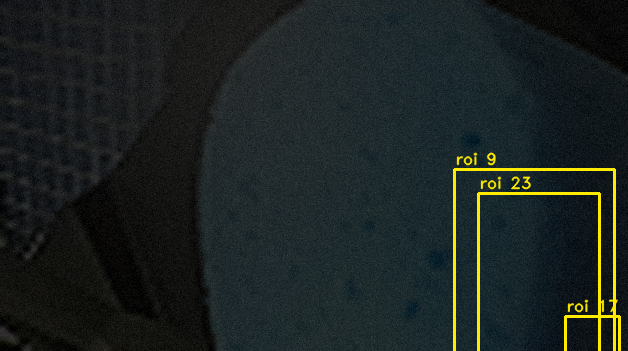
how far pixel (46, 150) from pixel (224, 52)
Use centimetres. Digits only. 80
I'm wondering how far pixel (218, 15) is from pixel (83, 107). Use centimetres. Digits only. 66
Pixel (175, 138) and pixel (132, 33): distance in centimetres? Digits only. 42
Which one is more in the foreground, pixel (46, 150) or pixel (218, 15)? pixel (218, 15)
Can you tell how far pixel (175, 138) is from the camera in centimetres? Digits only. 52
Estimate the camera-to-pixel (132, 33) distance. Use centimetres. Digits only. 87
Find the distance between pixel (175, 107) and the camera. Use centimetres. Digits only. 52
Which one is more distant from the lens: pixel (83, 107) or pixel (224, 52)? pixel (83, 107)
